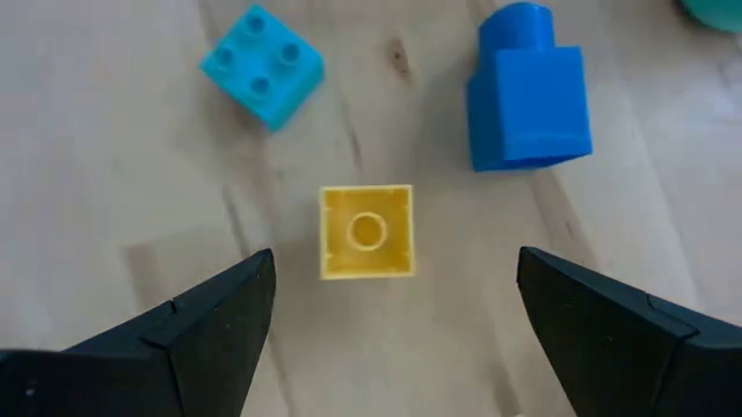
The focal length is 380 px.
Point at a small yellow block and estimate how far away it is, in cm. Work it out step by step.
Pixel: (368, 233)
Opposite edges: (320, 233), (412, 230)
Size in the image = sqrt((412 - 320)^2 + (233 - 230)^2) = 92 px
True size ≈ 3.2 cm
Distance from the camera = focal length * true size / size in the image = 380 * 3.2 / 92 = 13.2 cm
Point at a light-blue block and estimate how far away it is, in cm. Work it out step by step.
Pixel: (263, 63)
Opposite edges: (236, 100), (294, 32)
Size in the image = sqrt((294 - 236)^2 + (100 - 32)^2) = 89 px
True size ≈ 3.3 cm
Distance from the camera = focal length * true size / size in the image = 380 * 3.3 / 89 = 14.1 cm
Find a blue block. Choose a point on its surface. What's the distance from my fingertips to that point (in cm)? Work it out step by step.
Where the fingertips would meet: at (406, 269), depth ≈ 10.9 cm
Blue block: at (530, 97), depth ≈ 12.7 cm
Forward = object depth - fingertip depth = 12.7 - 10.9 = 1.8 cm
Right of the fingertips ≈ 4.4 cm
Down from the fingertips ≈ -5.5 cm
Straight-line distance = sqrt(forward^2 + right^2 + down^2) = sqrt(1.8^2 + 4.4^2 + (-5.5)^2) = 7.3 cm
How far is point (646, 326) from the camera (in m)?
0.064
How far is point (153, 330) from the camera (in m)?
0.062
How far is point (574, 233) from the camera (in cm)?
15.8
